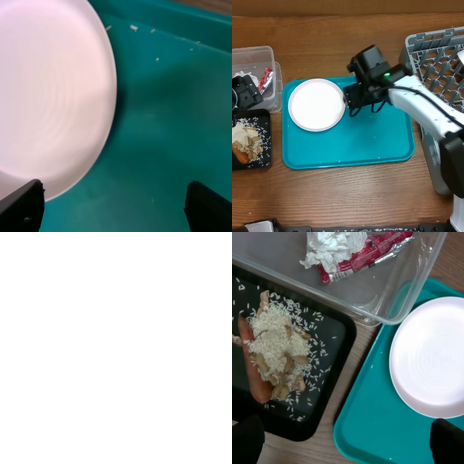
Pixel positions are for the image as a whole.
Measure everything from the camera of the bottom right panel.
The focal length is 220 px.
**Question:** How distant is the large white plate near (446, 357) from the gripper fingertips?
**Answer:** About 29.4 centimetres

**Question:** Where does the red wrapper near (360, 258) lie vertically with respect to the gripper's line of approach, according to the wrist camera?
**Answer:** Up by 5.8 centimetres

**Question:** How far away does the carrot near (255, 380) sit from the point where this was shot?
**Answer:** About 29.0 centimetres

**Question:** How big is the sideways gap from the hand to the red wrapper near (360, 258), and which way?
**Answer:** Right by 1.8 centimetres

